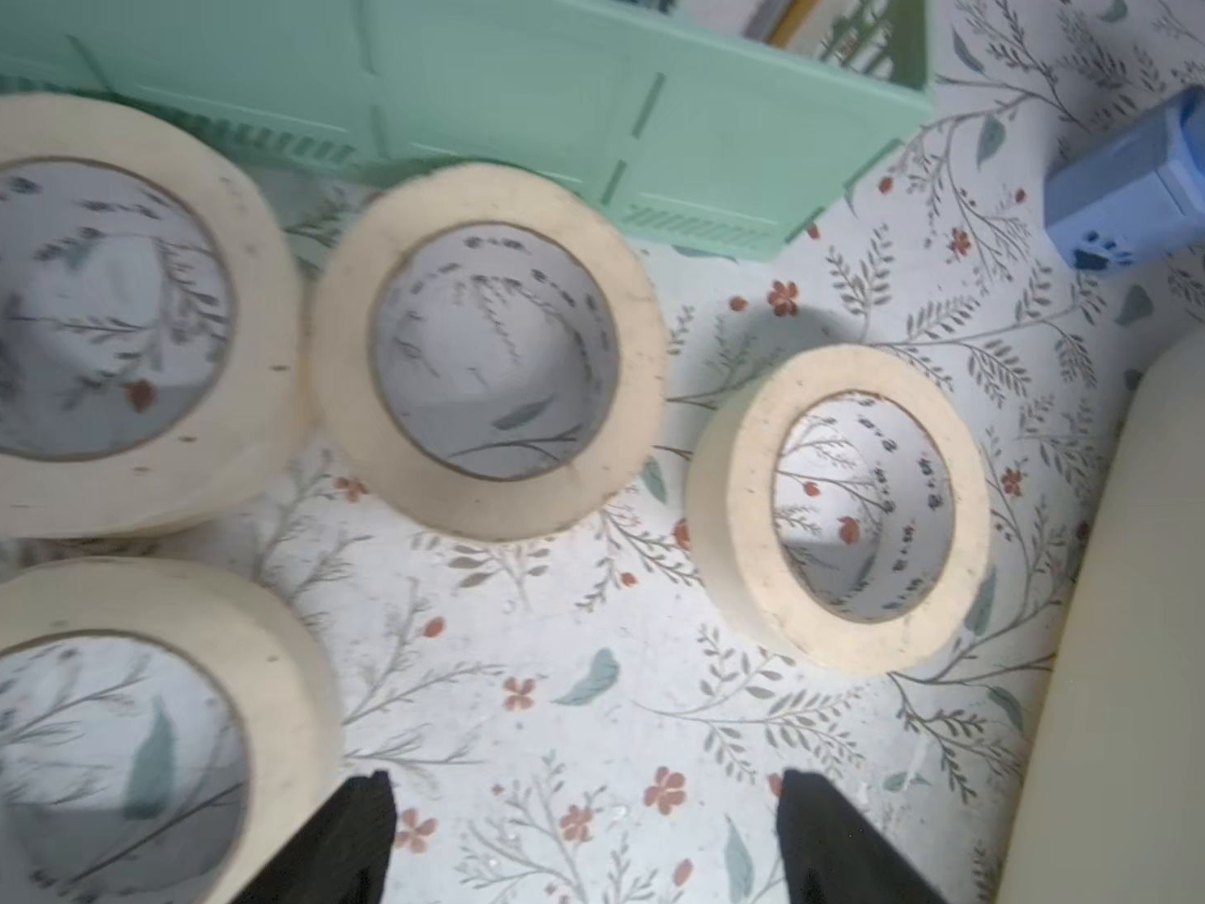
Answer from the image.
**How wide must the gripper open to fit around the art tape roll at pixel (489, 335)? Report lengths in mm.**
113 millimetres.

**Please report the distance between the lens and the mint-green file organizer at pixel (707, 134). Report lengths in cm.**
17.4 centimetres.

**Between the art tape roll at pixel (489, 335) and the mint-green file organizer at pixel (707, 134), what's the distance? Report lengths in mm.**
98 millimetres.

